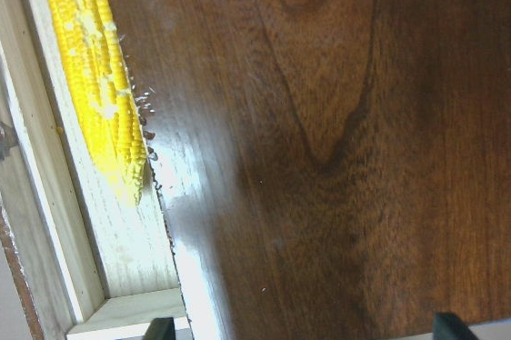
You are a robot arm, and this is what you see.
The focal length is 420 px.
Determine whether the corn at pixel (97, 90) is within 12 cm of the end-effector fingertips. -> no
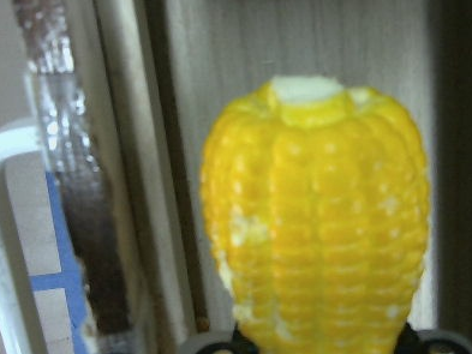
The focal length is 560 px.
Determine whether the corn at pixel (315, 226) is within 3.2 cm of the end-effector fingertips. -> no
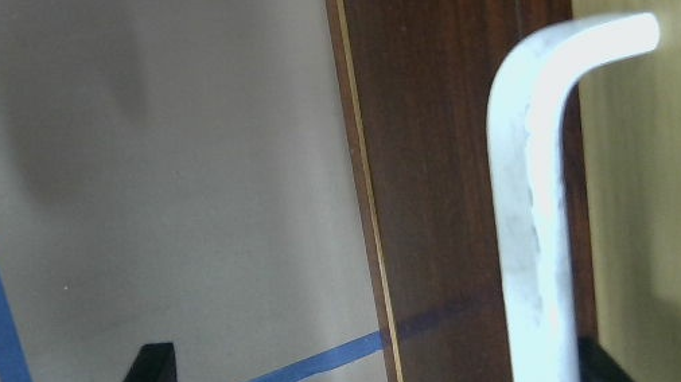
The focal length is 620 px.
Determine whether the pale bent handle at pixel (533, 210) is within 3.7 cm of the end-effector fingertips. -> no
